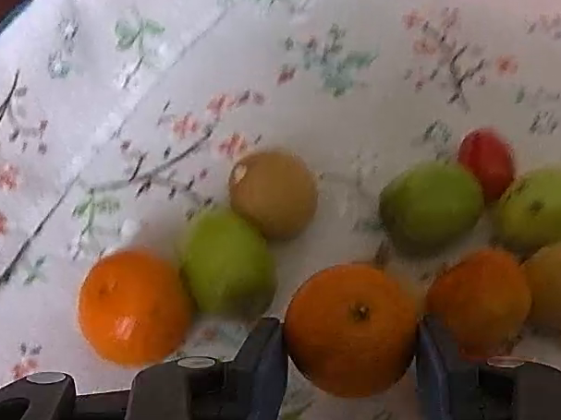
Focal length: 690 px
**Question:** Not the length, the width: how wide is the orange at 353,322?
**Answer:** About 2.9 centimetres.

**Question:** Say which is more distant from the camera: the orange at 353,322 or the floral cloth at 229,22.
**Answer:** The floral cloth.

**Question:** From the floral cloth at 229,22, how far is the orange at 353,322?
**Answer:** About 18.8 centimetres.

